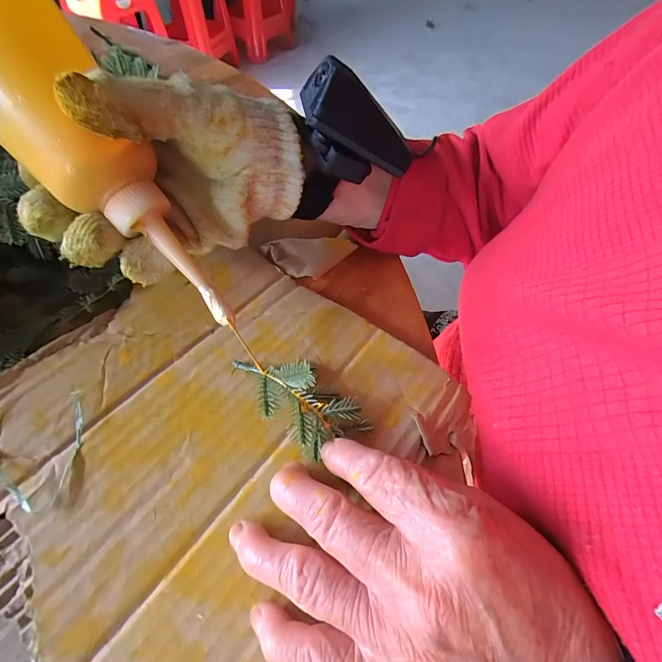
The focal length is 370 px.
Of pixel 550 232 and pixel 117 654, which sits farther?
pixel 550 232

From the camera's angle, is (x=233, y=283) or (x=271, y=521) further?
(x=233, y=283)

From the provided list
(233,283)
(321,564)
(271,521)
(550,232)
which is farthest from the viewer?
(233,283)

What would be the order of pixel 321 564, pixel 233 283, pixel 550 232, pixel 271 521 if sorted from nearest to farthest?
1. pixel 321 564
2. pixel 271 521
3. pixel 550 232
4. pixel 233 283

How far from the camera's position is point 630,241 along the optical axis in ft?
0.527

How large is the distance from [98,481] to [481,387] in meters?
0.201

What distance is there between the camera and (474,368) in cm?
22.2

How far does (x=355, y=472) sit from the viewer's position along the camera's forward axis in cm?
15.0

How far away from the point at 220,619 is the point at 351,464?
8.1cm

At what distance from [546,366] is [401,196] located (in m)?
0.144

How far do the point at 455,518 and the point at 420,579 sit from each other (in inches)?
0.86

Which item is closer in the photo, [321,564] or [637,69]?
[321,564]

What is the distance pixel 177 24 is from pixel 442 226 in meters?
2.534

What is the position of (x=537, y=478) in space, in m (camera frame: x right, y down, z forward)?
(0.087, 0.062, 0.159)

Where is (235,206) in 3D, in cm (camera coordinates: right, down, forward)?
(-5.4, -7.1, 21.2)

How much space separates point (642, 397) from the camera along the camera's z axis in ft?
0.464

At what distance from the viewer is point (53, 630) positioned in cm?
14.6

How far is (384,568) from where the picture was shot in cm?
12.5

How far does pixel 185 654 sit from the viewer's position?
0.144 m

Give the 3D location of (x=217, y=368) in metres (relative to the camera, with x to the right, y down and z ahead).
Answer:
(-0.065, 0.021, 0.213)

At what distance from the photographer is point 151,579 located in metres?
0.158

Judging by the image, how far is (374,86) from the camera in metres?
2.407

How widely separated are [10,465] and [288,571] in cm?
14.3
